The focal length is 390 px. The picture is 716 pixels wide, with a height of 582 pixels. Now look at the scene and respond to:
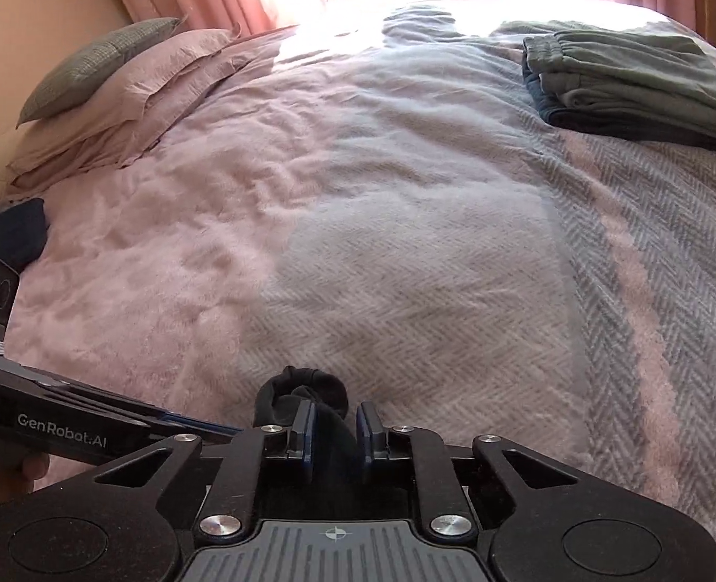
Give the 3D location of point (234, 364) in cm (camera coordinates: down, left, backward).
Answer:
(4.6, 7.8, -23.5)

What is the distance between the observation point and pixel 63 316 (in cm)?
34.4

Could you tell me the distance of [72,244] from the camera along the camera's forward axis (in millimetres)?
452

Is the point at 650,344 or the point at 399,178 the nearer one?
the point at 650,344

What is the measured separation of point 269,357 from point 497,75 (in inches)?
18.71

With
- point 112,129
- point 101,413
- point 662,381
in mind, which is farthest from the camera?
point 112,129

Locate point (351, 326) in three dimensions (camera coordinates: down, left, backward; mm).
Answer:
(22, 4, -238)

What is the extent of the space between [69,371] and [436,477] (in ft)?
1.14

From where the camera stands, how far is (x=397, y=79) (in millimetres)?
496

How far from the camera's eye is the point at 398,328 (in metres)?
0.23

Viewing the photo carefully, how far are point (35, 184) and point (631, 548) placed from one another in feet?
4.03

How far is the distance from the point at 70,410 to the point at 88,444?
0.054 feet

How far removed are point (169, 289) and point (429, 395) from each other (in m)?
0.23

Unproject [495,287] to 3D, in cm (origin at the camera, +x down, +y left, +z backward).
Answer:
(-0.3, -8.7, -23.8)

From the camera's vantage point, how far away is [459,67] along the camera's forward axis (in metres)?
0.48

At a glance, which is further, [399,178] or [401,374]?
[399,178]

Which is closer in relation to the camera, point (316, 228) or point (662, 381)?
point (662, 381)

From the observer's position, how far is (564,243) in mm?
255

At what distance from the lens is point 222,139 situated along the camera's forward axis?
1.650ft

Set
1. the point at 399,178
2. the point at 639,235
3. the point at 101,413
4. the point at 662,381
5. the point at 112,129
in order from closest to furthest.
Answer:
1. the point at 101,413
2. the point at 662,381
3. the point at 639,235
4. the point at 399,178
5. the point at 112,129

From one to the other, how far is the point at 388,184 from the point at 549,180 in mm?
146

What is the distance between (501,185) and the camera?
1.018ft

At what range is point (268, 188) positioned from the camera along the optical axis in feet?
1.27
